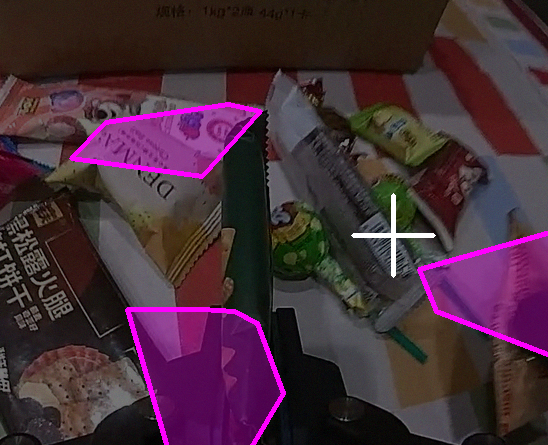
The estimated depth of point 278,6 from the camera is 19.7 cm.
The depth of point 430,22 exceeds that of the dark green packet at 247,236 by 11.5 cm.
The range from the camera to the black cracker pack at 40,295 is 12.9 cm.
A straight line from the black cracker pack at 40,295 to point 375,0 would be 19.5 cm long.
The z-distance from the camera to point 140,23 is 18.9 cm.
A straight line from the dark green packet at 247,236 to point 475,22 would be 32.3 cm long.
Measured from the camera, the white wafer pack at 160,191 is 15.1 cm away.
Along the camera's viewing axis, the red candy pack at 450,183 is 18.4 cm out.
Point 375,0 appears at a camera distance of 20.3 cm.
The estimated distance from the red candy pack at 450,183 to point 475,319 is 5.7 cm.
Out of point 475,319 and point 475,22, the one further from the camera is point 475,22.
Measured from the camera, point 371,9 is 20.7 cm away.
